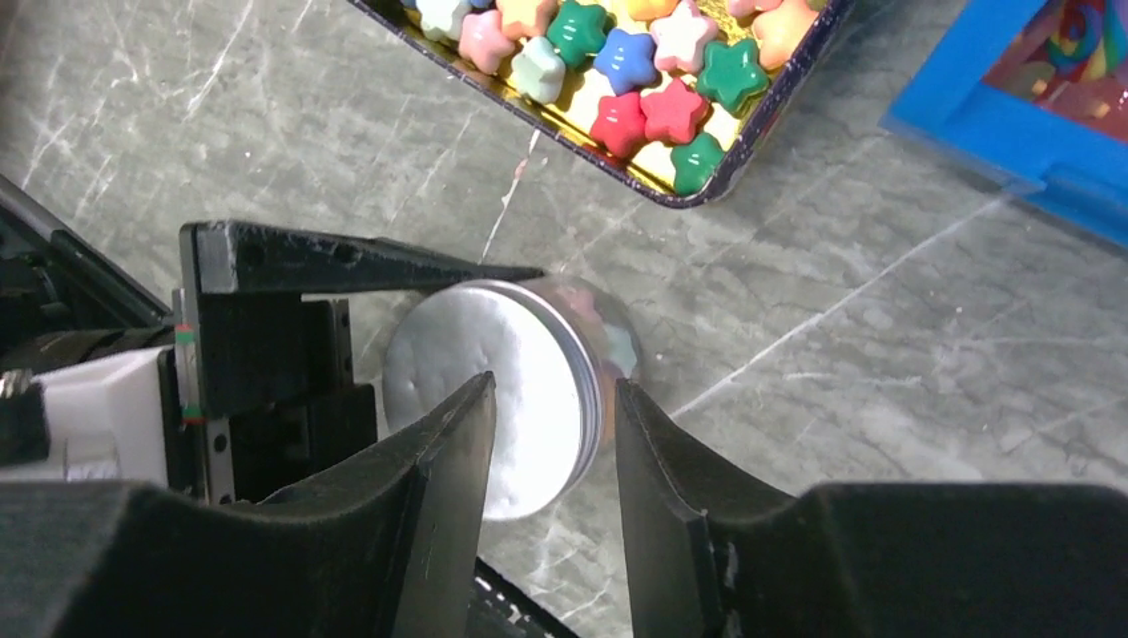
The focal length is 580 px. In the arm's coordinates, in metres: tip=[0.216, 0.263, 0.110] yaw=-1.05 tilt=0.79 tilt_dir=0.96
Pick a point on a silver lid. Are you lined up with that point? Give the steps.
Silver lid: at (483, 326)
Where the gripper would land, going straight down: (657, 322)
Offset right in the image ≈ -0.039 m
Offset up in the image ≈ 0.008 m
Image right, in the arm's axes = (cos(yaw), sin(yaw)) = (cos(-1.05), sin(-1.05)) = (0.498, -0.867)
Image up, in the arm's axes = (-sin(yaw), cos(yaw)) = (0.867, 0.498)
Move = offset right · image right + offset up · image up = -0.039 · (0.498, -0.867) + 0.008 · (0.867, 0.498) = (-0.012, 0.038) m
New position = tip + move = (0.216, 0.263) + (-0.012, 0.038) = (0.204, 0.301) m
Distance to move = √((-0.012)² + 0.038²) = 0.040 m
Lined up (within 0.02 m)? 0.040 ≥ 0.02, so no
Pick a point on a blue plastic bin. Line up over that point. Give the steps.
Blue plastic bin: at (1055, 162)
Where the gripper would land, going straight down: (657, 322)
Offset right in the image ≈ 0.113 m
Offset up in the image ≈ 0.056 m
Image right, in the arm's axes = (cos(yaw), sin(yaw)) = (cos(-1.05), sin(-1.05)) = (0.498, -0.867)
Image up, in the arm's axes = (-sin(yaw), cos(yaw)) = (0.867, 0.498)
Move = offset right · image right + offset up · image up = 0.113 · (0.498, -0.867) + 0.056 · (0.867, 0.498) = (0.105, -0.070) m
New position = tip + move = (0.216, 0.263) + (0.105, -0.070) = (0.321, 0.193) m
Distance to move = √(0.105² + (-0.070)²) = 0.126 m
Lined up already (within 0.02 m)? 0.126 ≥ 0.02, so no
